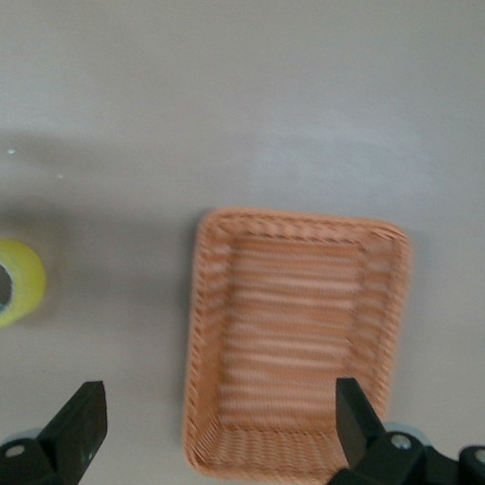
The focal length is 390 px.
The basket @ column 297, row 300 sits 0.356 metres from the gripper's fingertips.
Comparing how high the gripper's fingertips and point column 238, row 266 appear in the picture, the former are lower.
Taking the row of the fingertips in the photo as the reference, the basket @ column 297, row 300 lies above it.
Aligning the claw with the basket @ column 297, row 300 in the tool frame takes 0.080 metres to the right and 0.054 metres down.
